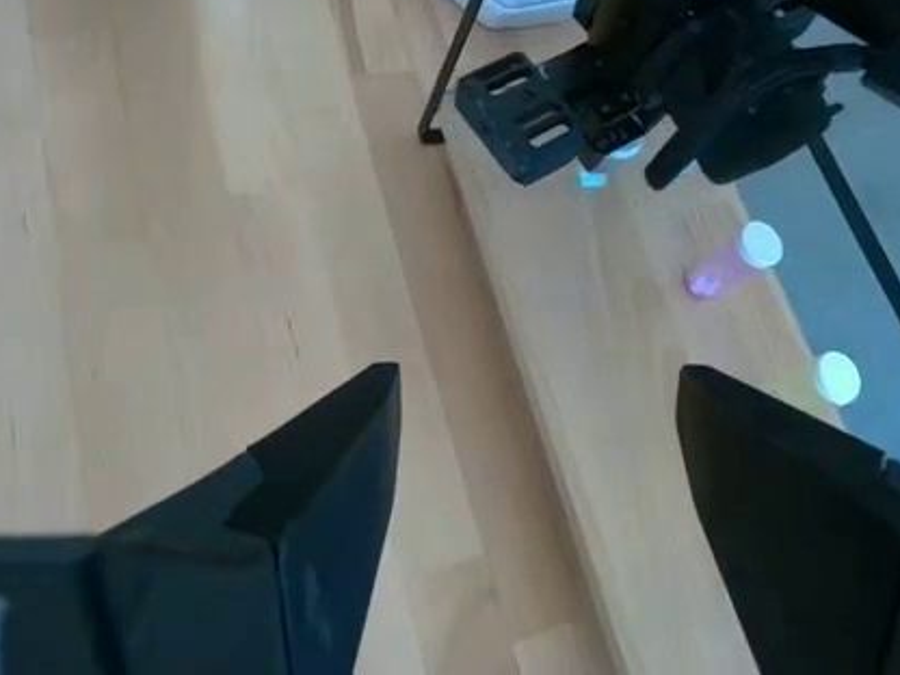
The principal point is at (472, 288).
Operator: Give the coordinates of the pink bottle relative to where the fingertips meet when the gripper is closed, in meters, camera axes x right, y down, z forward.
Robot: (0.142, -0.027, 0.282)
